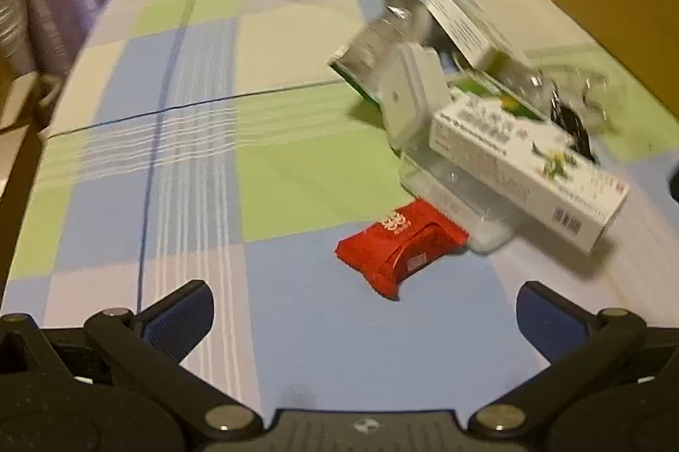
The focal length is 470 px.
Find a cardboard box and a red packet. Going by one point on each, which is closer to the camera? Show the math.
Cardboard box: at (678, 38), depth ≈ 34.1 cm
Red packet: at (403, 246), depth ≈ 25.9 cm
Depths: 25.9 < 34.1
Closer: red packet
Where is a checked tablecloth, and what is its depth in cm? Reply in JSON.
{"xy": [189, 125], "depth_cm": 38.0}
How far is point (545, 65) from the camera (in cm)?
43.7
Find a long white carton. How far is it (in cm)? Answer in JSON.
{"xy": [524, 166], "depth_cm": 25.2}
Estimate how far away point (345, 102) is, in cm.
39.6
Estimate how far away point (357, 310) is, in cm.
25.4
